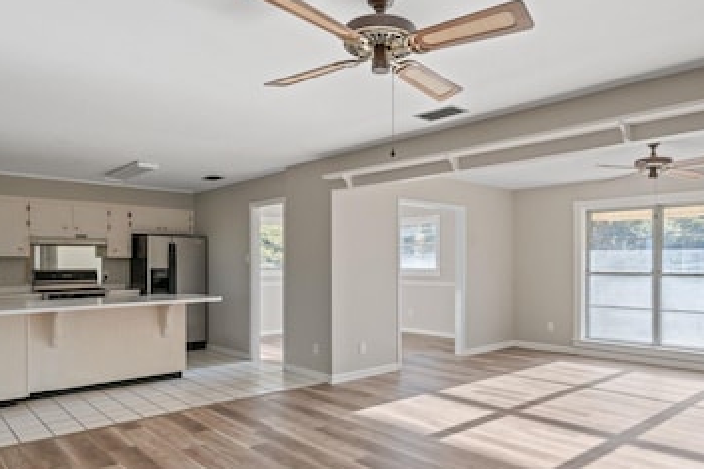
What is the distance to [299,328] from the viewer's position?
6421 millimetres

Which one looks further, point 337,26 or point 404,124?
point 404,124

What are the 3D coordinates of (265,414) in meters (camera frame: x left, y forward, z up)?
(0.74, 4.77, -1.58)

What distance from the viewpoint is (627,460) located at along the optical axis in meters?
3.44

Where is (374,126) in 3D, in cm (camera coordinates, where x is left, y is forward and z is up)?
(-22, 476, 94)

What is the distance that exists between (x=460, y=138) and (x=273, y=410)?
2921mm

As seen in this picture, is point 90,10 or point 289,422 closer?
point 90,10

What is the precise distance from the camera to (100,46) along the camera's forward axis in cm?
312

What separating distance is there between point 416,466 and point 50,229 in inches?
236

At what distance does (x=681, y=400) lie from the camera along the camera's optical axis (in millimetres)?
4823

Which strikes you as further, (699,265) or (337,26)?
(699,265)

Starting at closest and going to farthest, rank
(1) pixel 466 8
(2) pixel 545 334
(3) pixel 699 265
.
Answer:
(1) pixel 466 8
(3) pixel 699 265
(2) pixel 545 334

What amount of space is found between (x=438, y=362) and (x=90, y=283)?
15.7 feet

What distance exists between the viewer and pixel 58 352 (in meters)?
5.43

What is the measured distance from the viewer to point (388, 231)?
21.5 feet

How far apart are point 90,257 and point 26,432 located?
365 cm

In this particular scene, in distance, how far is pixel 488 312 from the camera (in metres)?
7.83

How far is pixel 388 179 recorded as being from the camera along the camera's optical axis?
555 cm

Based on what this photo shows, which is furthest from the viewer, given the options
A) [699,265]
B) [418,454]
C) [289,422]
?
[699,265]

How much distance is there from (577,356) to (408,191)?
3239 millimetres

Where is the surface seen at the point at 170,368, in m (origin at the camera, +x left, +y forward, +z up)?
(1.99, 6.15, -1.50)

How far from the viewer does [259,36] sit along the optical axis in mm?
2907

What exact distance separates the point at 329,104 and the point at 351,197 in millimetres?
2138
